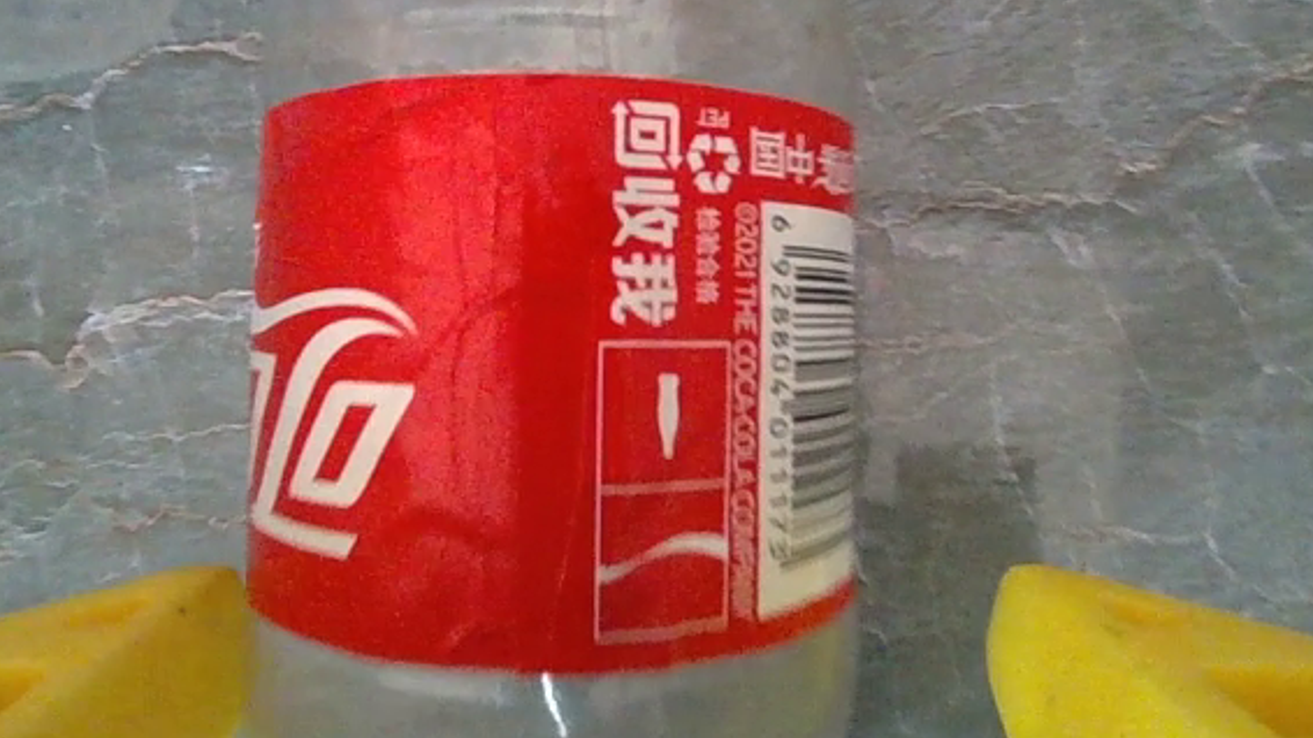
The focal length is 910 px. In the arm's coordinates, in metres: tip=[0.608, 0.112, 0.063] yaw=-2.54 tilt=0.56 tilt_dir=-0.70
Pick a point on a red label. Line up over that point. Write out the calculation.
Red label: at (548, 414)
Going straight down, the gripper lands at: (620, 607)
Offset right in the picture ≈ -0.001 m
Offset up in the picture ≈ 0.022 m
Picture right, in the arm's axes = (cos(yaw), sin(yaw)) = (cos(-2.54), sin(-2.54)) = (-0.824, -0.566)
Picture up, in the arm's axes = (-sin(yaw), cos(yaw)) = (0.566, -0.824)
Move = offset right × picture right + offset up × picture up = -0.001 × (-0.824, -0.566) + 0.022 × (0.566, -0.824) = (0.013, -0.018) m
Target = tip + move = (0.608, 0.112) + (0.013, -0.018) = (0.621, 0.094) m
Distance to move = √(0.013² + (-0.018)²) = 0.022 m
Lined up before the move (within 0.02 m)? 0.022 ≥ 0.02, so no
